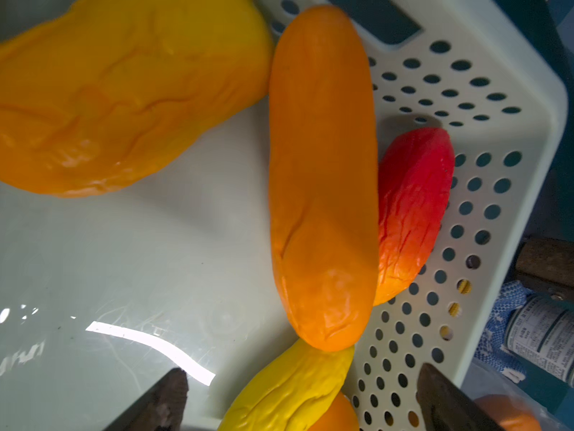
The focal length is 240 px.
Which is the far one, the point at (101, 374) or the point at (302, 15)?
The point at (101, 374) is more distant.
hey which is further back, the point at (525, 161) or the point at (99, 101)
The more distant is the point at (525, 161).
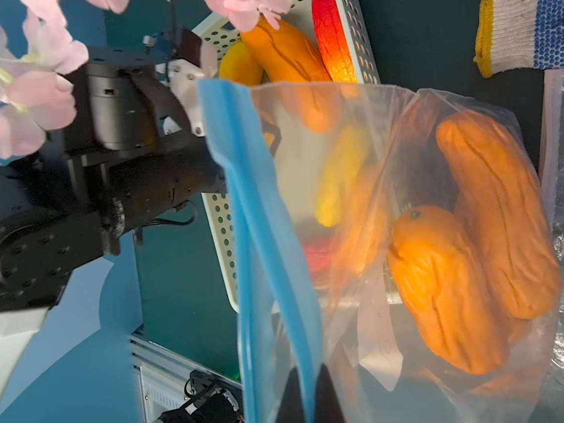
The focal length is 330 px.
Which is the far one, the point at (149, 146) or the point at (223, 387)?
The point at (223, 387) is more distant.
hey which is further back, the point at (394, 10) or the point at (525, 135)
The more distant is the point at (394, 10).
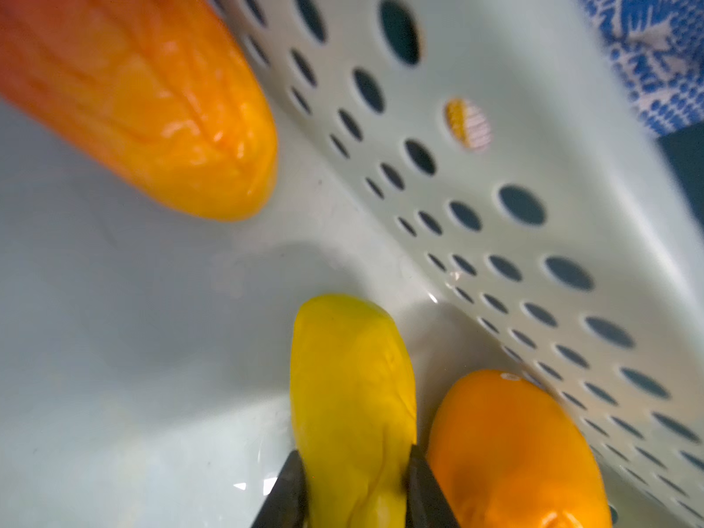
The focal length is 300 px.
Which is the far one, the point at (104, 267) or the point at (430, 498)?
The point at (104, 267) is more distant.
